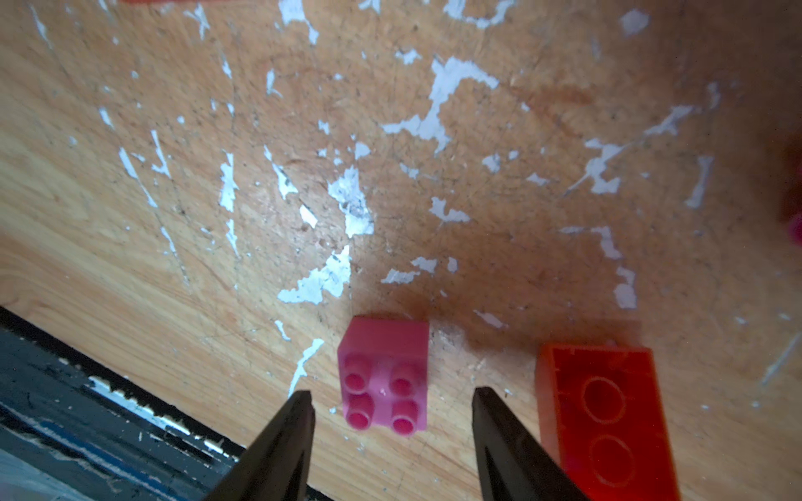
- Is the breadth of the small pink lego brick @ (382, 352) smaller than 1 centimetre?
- no
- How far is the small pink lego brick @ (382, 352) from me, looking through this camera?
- 4 inches
